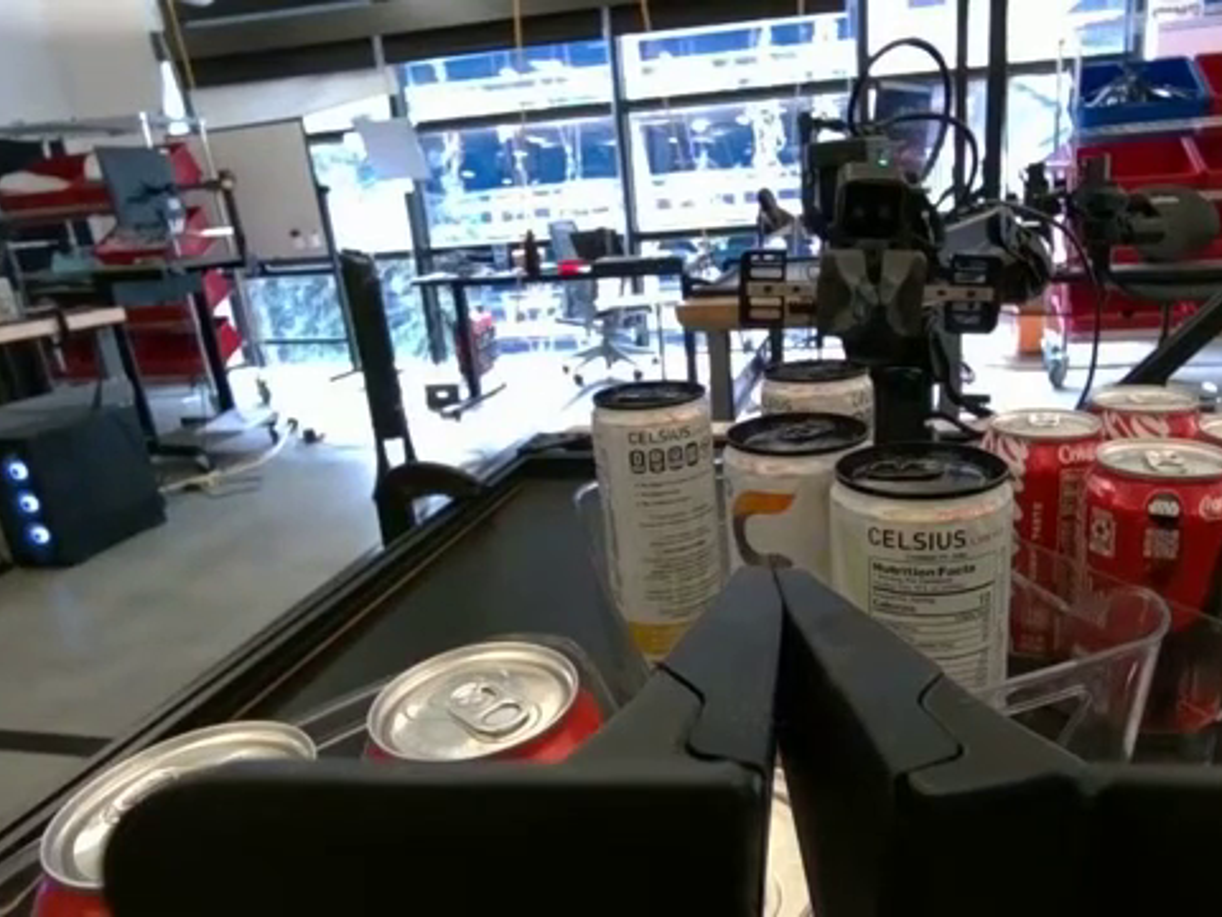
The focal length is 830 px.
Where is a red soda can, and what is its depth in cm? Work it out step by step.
Location: (490, 701)
Endpoints: (375, 700), (597, 703)
Size in the image = √((597 − 375)² + (703 − 700)²) = 222 px
Real size ≈ 6.5 cm
Depth = focal length × real size / size in the image = 830 × 6.5 / 222 = 24.3 cm
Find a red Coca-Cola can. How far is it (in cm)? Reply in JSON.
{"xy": [1151, 411], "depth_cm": 42.8}
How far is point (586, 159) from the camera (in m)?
4.247
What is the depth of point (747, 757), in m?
0.060
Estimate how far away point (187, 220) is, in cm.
357.5
